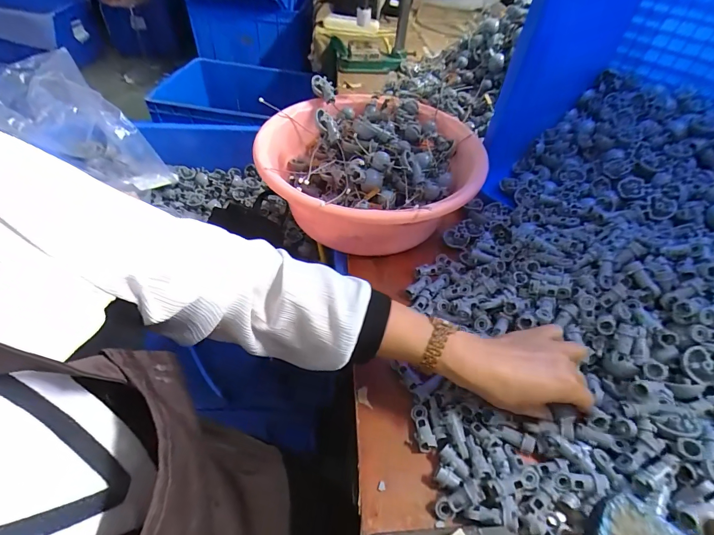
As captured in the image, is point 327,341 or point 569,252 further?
point 569,252

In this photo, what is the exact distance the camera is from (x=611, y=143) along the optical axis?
676 mm

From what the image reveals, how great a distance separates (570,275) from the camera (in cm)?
44.0

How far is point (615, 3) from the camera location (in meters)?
0.647

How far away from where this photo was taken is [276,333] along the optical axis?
0.339 metres

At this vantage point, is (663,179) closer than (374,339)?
No

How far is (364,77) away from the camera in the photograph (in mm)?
1138

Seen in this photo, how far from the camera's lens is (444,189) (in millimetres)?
531

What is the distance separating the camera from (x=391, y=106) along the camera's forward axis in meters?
0.617

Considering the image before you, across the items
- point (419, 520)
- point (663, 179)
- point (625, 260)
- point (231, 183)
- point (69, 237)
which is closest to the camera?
point (69, 237)

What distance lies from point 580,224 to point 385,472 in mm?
444

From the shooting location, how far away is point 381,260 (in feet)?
1.739

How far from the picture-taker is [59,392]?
7.08 inches

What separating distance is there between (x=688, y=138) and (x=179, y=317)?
85.9 cm

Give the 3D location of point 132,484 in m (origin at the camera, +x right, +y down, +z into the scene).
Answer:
(-0.119, 0.115, 0.191)

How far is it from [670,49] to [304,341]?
0.931 metres

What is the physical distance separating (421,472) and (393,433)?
0.142 feet

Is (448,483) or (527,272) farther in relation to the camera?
(527,272)

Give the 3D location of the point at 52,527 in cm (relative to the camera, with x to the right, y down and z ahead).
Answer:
(-13.1, 11.2, 15.5)

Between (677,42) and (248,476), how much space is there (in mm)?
1058

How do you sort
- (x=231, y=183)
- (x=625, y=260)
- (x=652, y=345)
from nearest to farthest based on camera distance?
(x=652, y=345) → (x=625, y=260) → (x=231, y=183)

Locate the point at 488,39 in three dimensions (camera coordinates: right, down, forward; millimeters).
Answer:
(332, -577, 911)

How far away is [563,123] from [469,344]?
645mm
